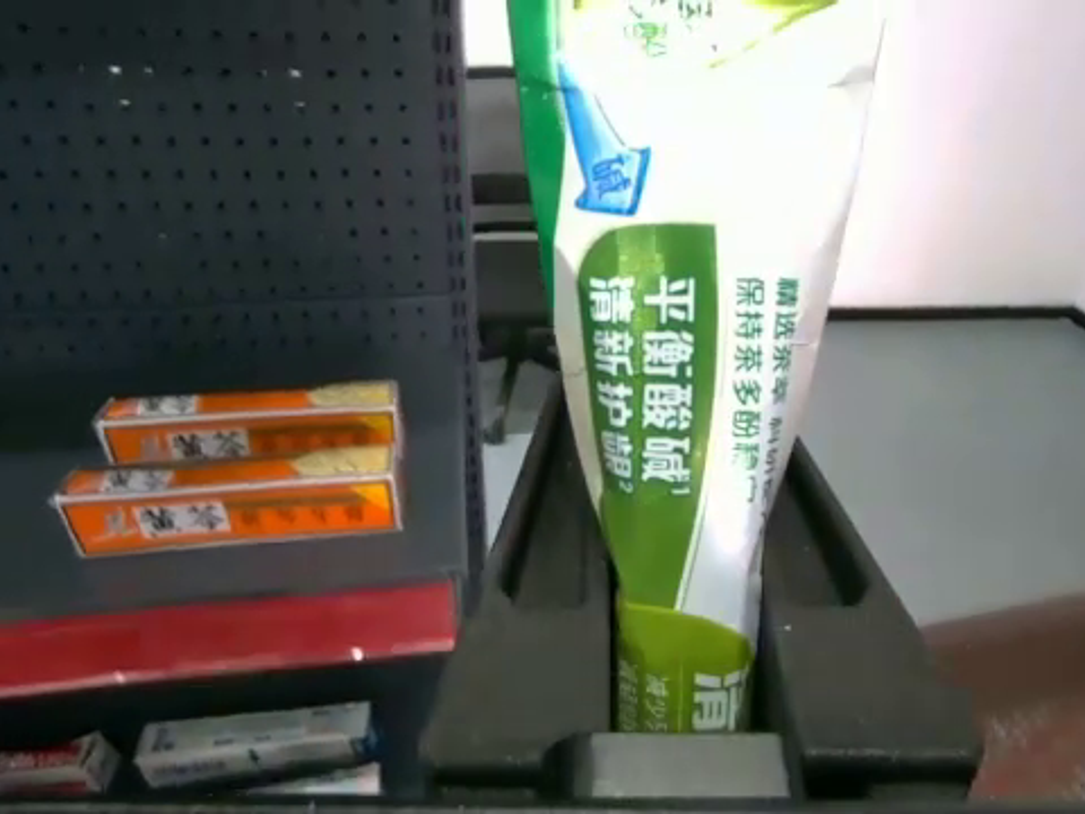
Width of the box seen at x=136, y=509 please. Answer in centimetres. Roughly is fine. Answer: About 5 cm
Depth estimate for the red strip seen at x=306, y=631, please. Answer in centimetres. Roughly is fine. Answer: About 44 cm
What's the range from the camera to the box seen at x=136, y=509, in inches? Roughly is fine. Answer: About 17 in
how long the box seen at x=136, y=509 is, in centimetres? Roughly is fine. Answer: About 19 cm
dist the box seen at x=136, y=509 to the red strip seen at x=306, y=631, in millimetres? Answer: About 125 mm
